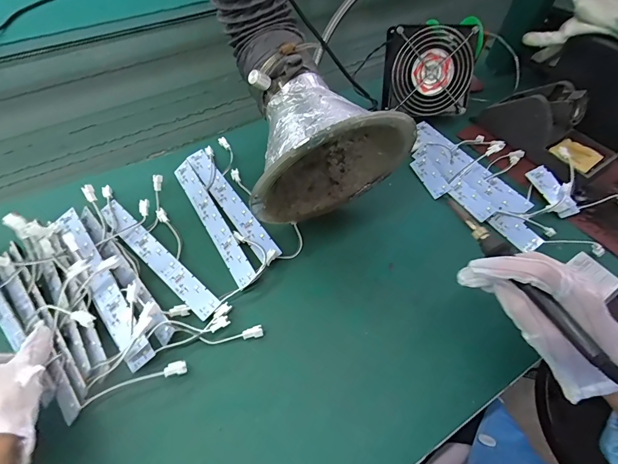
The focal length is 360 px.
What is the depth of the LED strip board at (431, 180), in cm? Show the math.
Edge pixels: (416, 158), (443, 195)
Physical span ≈ 6.1 cm
Apparent span = √((443 − 416)² + (195 − 158)²) = 46 px
Depth = focal length × physical span ÷ apparent span = 360 × 6.1 ÷ 46 = 47.7 cm
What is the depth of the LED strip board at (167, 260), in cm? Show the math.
Edge pixels: (106, 206), (212, 312)
Physical span ≈ 16.4 cm
Apparent span = √((212 − 106)² + (312 − 206)²) = 150 px
Depth = focal length × physical span ÷ apparent span = 360 × 16.4 ÷ 150 = 39.4 cm
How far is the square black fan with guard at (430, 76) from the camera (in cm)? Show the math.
Edge pixels: (384, 70), (474, 70)
Physical span ≈ 13.4 cm
Apparent span = 474 − 384 = 90 px
Depth = focal length × physical span ÷ apparent span = 360 × 13.4 ÷ 90 = 53.6 cm
